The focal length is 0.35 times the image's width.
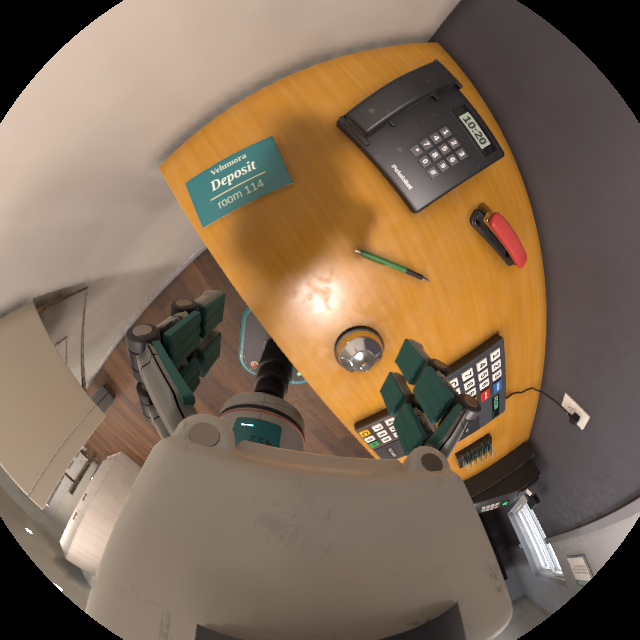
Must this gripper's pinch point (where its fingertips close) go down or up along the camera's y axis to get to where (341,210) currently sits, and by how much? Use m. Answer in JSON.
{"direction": "up", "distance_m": 0.183}

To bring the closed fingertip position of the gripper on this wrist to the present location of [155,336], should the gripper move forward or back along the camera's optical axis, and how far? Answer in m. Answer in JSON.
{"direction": "back", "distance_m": 0.078}

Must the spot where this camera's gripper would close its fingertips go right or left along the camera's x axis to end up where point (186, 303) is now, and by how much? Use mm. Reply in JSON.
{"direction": "left", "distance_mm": 61}

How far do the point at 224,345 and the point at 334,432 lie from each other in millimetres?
1142

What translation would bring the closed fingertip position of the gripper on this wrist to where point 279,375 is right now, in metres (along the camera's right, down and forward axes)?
(-0.154, 0.201, 0.721)

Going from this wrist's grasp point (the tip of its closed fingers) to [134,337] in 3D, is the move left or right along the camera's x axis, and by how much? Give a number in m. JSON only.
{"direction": "left", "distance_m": 0.062}

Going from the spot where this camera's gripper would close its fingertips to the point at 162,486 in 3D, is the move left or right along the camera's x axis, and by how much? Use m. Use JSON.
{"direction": "left", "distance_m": 0.023}

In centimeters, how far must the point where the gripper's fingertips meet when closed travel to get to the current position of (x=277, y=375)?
75.8

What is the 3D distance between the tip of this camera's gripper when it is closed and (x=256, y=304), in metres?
0.242

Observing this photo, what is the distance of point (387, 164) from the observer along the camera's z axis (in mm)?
263

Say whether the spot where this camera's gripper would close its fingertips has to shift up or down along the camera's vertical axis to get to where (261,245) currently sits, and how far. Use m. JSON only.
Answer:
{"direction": "up", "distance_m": 0.134}

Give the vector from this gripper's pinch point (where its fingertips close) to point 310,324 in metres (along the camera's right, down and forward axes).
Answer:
(-0.010, -0.011, 0.233)

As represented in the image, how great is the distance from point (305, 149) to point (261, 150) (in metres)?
0.067

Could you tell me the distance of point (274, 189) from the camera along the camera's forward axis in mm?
293

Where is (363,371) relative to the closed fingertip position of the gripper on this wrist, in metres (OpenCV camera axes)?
(0.075, 0.062, 0.197)

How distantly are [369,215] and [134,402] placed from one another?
8.447 ft

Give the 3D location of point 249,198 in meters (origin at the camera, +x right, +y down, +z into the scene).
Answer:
(-0.106, -0.183, 0.296)

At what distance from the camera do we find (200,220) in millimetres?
303

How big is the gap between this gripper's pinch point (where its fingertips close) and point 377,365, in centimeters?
26.0

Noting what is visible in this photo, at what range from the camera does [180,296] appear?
1.265m
